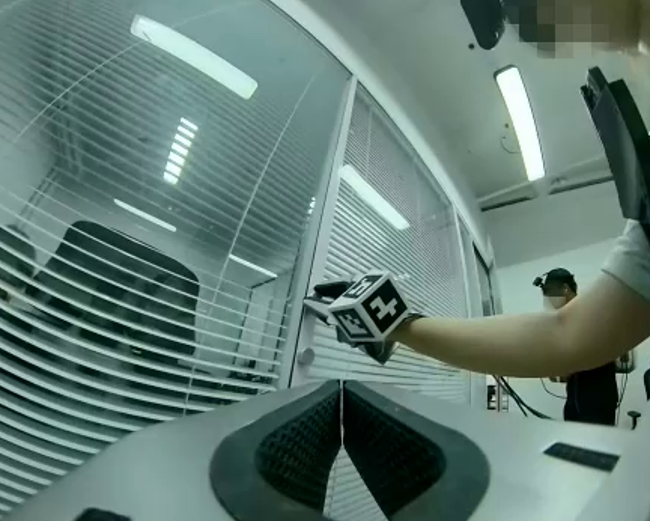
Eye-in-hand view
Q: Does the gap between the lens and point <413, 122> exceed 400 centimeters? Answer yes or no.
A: no
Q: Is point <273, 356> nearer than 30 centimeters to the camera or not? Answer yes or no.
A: no
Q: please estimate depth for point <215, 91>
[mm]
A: 442 millimeters
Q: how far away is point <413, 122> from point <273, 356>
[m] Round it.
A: 1.82 meters
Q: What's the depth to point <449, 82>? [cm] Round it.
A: 189 centimeters
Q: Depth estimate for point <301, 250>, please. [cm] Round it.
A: 51 centimeters
